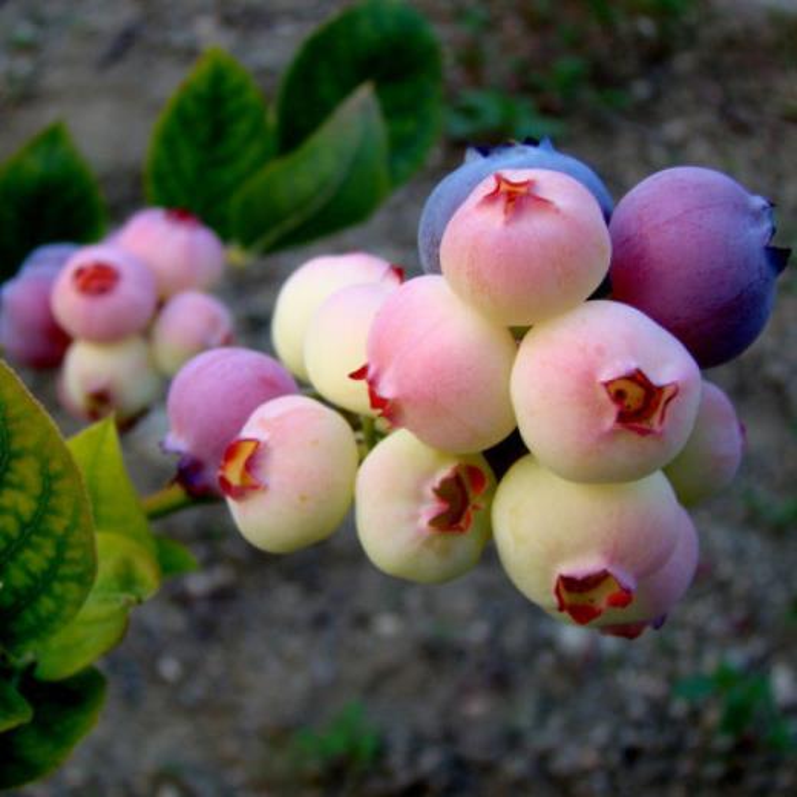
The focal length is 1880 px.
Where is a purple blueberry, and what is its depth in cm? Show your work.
Pixel: (698, 259)
Edges: (652, 175), (745, 348)
Apparent span = √((745 - 652)² + (348 - 175)²) = 196 px
True span ≈ 1.4 cm
Depth = focal length × true span / apparent span = 1880 × 1.4 / 196 = 13.4 cm
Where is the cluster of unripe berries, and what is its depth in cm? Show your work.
Pixel: (501, 387)
Edges: (184, 483), (768, 308)
Apparent span = √((768 - 184)² + (483 - 308)²) = 610 px
True span ≈ 4.4 cm
Depth = focal length × true span / apparent span = 1880 × 4.4 / 610 = 13.6 cm
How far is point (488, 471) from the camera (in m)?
0.138
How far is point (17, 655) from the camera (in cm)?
15.6
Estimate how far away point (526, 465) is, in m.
0.134
